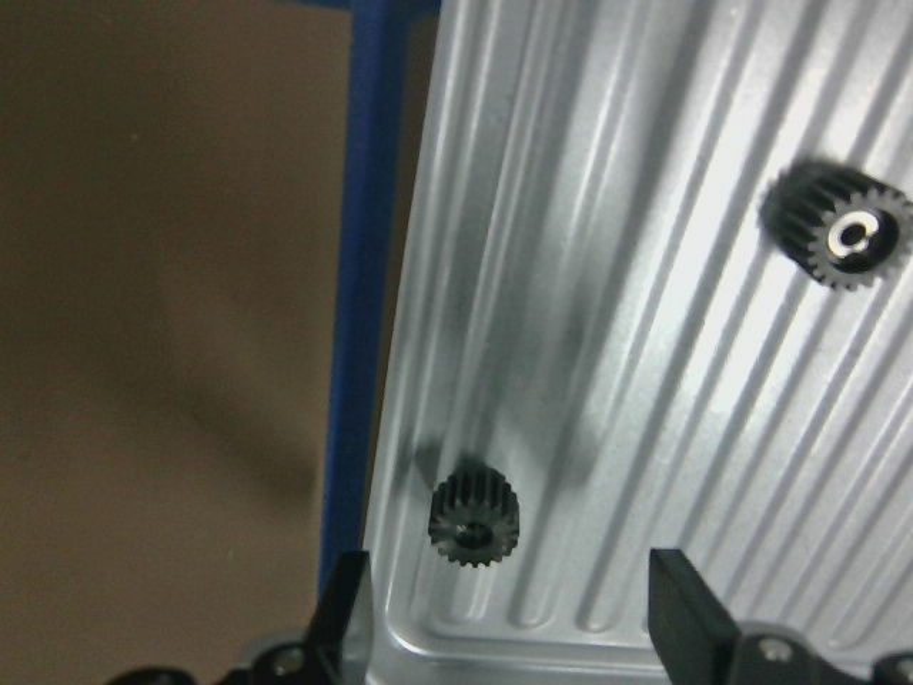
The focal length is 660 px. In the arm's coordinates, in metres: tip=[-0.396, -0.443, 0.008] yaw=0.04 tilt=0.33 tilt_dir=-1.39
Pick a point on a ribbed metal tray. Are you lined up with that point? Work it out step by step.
Ribbed metal tray: pixel (607, 334)
Spot straight below the gripper: (500, 534)
Gap right in the picture ≈ 0.022 m
Gap up in the picture ≈ 0.058 m
Picture right, in the arm's axes = (cos(yaw), sin(yaw)) = (cos(0.04), sin(0.04)) = (0.999, 0.040)
Picture up, in the arm's axes = (-sin(yaw), cos(yaw)) = (-0.040, 0.999)
Move = gap right · picture right + gap up · picture up = 0.022 · (0.999, 0.040) + 0.058 · (-0.040, 0.999) = (0.020, 0.059) m
Target = tip + move = (-0.396, -0.443) + (0.020, 0.059) = (-0.376, -0.384) m
Length of the move = √(0.020² + 0.059²) = 0.062 m
Lined up (within 0.02 m)? 0.062 ≥ 0.02, so no
